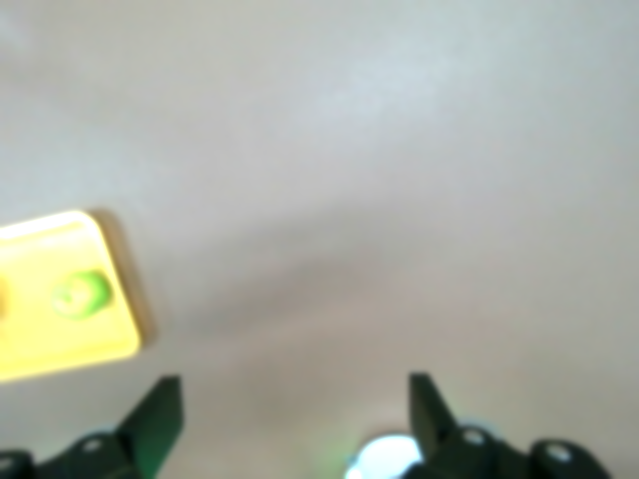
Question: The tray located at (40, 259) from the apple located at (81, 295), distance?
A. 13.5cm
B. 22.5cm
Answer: A.

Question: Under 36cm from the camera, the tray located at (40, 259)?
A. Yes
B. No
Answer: B.

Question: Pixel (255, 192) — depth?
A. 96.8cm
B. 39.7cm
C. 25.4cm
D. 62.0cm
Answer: D.

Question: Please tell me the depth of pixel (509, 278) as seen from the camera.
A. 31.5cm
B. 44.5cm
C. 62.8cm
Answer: C.

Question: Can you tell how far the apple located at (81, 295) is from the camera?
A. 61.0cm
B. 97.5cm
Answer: A.

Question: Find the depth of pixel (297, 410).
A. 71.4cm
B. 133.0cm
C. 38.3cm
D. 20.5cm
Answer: A.

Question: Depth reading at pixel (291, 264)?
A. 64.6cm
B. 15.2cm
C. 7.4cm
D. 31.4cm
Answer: A.

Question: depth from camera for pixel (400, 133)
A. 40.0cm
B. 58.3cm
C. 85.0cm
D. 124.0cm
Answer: B.

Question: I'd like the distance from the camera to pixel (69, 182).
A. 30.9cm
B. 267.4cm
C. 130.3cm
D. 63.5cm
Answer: D.

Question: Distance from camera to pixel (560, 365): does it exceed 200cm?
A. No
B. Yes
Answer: A.

